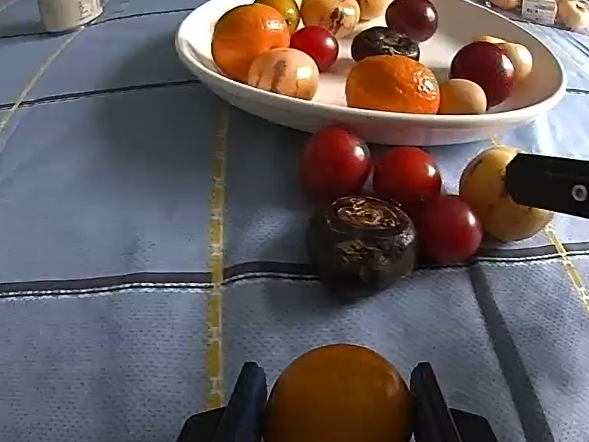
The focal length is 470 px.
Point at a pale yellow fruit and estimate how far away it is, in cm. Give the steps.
Pixel: (506, 222)
Opposite edges: (479, 155), (524, 238)
Size in pixels = sqrt((524 - 479)^2 + (238 - 155)^2) = 94 px
True size: about 4.0 cm
Depth = focal length * true size / size in pixels = 470 * 4.0 / 94 = 20.0 cm
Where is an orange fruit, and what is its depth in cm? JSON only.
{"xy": [338, 416], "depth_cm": 10.1}
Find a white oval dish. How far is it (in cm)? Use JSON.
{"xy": [464, 20], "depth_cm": 34.8}
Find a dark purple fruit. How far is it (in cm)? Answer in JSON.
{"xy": [413, 17], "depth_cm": 31.2}
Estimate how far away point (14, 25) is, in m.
0.367
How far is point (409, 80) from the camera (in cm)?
20.6
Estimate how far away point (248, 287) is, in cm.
17.7
